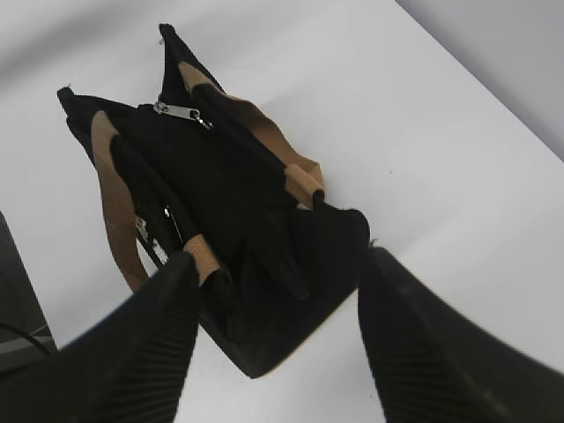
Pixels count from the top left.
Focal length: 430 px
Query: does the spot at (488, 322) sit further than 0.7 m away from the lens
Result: No
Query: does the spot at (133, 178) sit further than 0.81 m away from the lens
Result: No
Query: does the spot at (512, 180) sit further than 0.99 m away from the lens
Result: No
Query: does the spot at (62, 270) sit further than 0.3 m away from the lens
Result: Yes
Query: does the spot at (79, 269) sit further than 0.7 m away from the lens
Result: No
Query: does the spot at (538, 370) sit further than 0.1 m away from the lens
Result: No
